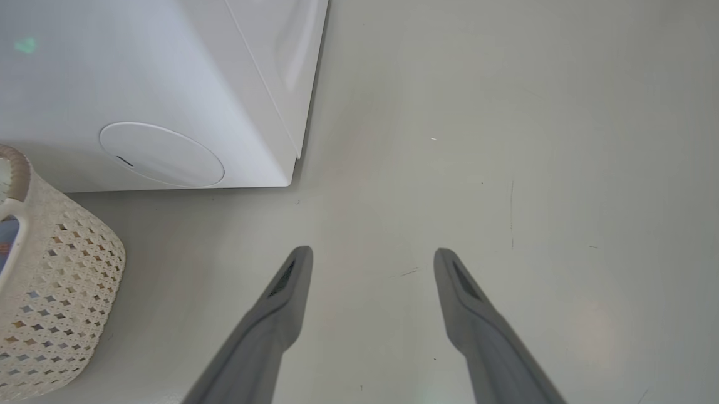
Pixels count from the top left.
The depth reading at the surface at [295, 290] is 8.1 centimeters.
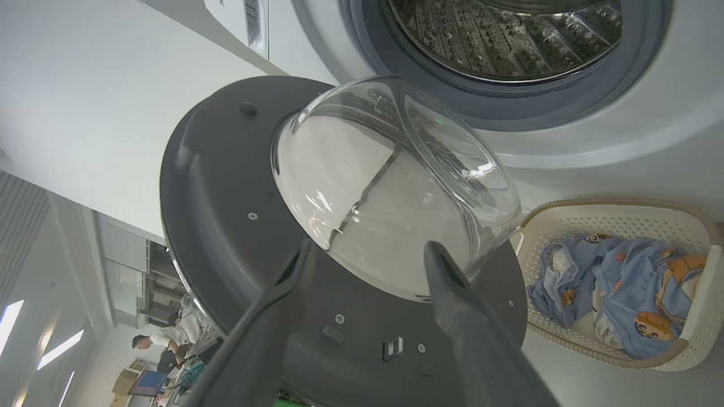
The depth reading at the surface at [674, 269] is 36.7 centimeters.
